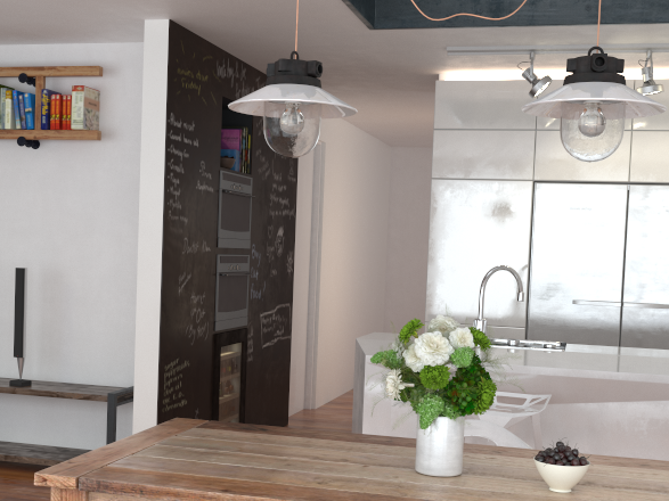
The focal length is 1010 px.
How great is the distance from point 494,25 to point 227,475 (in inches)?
127

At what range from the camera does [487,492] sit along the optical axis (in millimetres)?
2595

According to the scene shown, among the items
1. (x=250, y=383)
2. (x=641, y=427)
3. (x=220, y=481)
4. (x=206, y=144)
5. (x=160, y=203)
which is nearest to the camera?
(x=220, y=481)

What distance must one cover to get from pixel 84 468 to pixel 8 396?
3701mm

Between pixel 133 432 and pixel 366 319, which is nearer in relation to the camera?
pixel 133 432

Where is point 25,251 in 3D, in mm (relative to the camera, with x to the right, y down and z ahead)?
(-1872, 4, 6086)

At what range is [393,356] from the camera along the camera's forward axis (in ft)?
9.21

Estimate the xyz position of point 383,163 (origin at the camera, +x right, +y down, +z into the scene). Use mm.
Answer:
(519, -923, 10839)

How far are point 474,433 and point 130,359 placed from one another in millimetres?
2693

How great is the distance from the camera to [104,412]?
19.5 ft

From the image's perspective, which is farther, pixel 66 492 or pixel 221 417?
pixel 221 417

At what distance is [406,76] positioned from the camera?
22.2 ft

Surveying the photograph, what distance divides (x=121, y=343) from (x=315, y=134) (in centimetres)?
338

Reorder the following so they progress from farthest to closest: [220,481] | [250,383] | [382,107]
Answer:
[382,107] > [250,383] > [220,481]

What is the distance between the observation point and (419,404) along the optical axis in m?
2.73

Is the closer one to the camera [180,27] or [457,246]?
[180,27]

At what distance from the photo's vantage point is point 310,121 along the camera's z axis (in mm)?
2872

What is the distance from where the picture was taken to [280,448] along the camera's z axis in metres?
3.06

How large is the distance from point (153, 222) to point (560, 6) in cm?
233

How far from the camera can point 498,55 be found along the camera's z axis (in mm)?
5753

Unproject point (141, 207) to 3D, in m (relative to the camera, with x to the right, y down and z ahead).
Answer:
(-1.01, -0.22, 5.32)

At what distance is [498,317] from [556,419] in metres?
1.90

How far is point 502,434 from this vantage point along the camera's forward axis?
3.84 m
